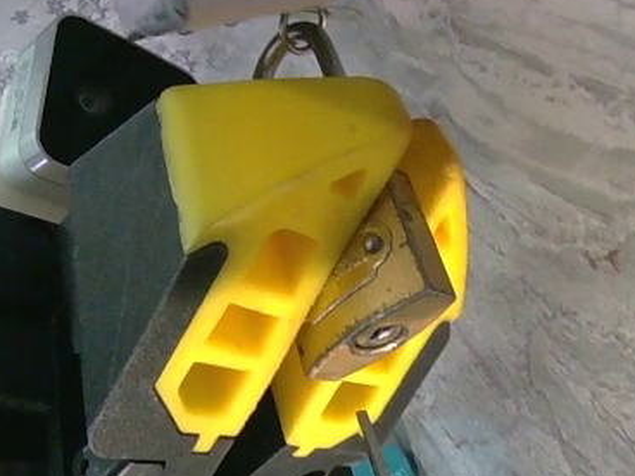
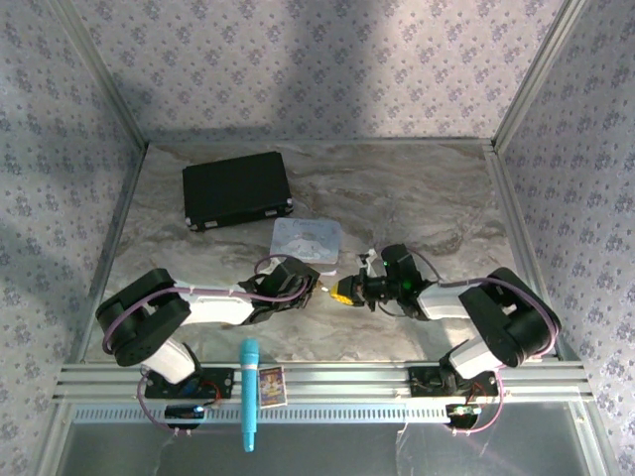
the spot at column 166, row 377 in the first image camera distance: 106 millimeters.
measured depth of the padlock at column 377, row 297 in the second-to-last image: 106 millimeters.
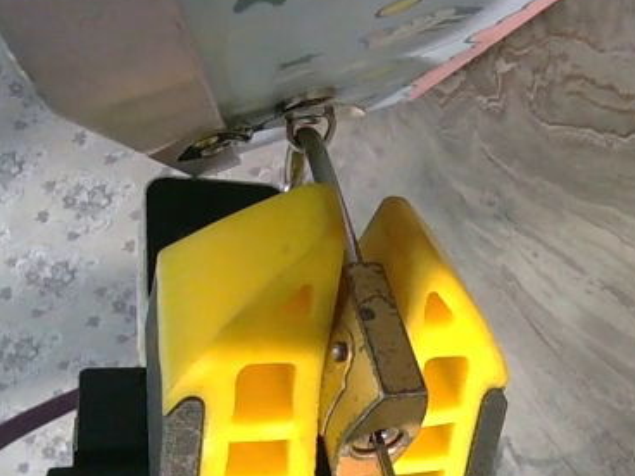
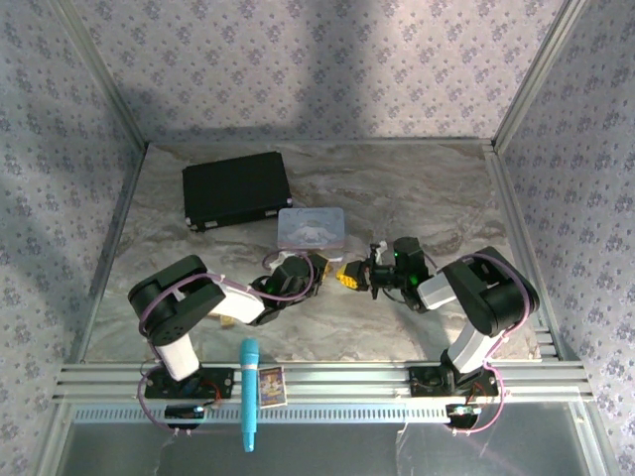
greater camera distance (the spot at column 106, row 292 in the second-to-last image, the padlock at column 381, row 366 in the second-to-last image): The spot at column 106, row 292 in the second-to-last image.
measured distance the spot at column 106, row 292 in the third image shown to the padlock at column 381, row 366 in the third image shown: 677 millimeters.
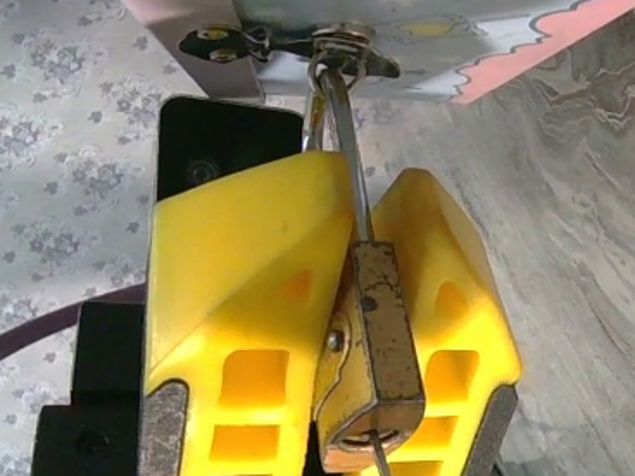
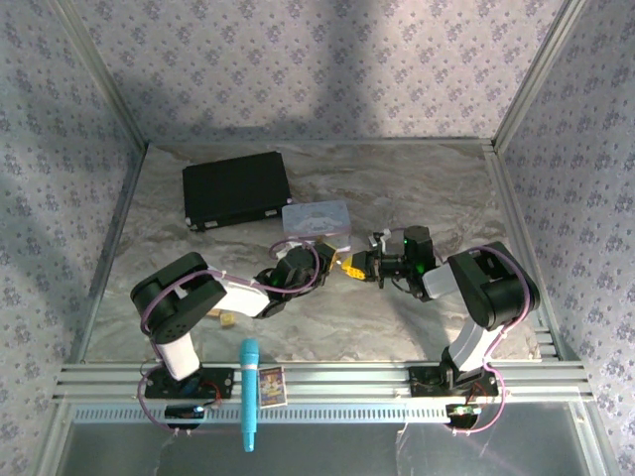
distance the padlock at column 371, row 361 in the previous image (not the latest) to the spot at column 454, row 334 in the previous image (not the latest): 20 millimeters.
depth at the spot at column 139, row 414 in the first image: 106 millimeters.
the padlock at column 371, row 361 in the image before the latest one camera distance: 89 millimeters.
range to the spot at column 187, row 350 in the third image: 106 millimeters.
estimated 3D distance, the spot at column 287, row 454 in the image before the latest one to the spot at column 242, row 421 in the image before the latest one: 11 millimeters.
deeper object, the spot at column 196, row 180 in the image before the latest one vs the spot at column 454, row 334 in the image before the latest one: The spot at column 196, row 180 in the image before the latest one.
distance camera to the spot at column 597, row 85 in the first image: 121 millimeters.
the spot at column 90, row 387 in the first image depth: 108 millimeters.
